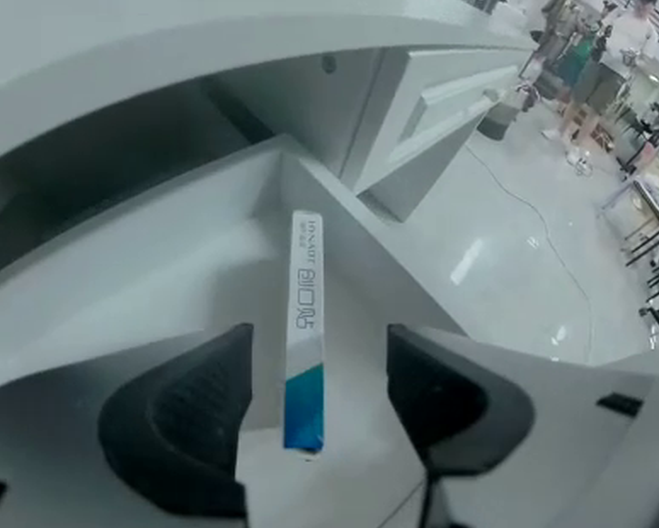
### Depth of the surface at (465, 104) from the viewer (cm)?
About 29.1 centimetres from the camera.

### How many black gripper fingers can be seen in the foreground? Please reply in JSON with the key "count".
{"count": 2}

### please estimate depth for the open white drawer located at (179, 283)
Report lengths in cm.
20.9 centimetres, roughly.

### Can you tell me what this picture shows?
A robot or hand-held gripper is positioned over an open drawer with a slim printed package between its jaws, while a room with people and equipment is visible in the background.

### For my depth test, please say which of the surface at (475, 193) and the surface at (414, 217) is the farther object.
The surface at (475, 193) is further.

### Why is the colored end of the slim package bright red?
It isn't red; it's blue.

